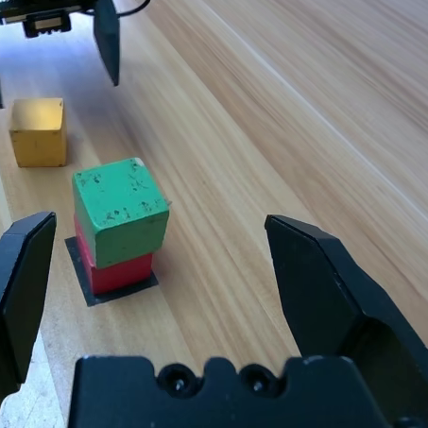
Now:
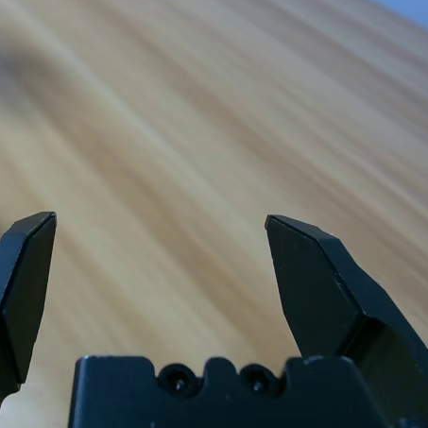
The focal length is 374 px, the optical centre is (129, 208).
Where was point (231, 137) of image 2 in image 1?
out of view
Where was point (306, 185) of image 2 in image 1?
out of view
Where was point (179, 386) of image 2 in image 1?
on the gripper
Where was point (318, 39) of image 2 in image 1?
out of view
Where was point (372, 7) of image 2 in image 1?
out of view
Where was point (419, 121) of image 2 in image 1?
out of view
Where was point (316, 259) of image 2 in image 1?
on the gripper
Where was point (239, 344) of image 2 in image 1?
out of view
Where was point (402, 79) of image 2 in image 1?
out of view
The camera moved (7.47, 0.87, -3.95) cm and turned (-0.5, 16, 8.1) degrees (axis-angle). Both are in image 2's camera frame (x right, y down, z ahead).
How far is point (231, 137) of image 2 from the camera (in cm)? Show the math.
Match in image 1: out of view, so can't triangulate
Depth: about 37.8 cm
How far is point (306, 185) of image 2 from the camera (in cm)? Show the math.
Match in image 1: out of view, so can't triangulate
Depth: about 35.0 cm
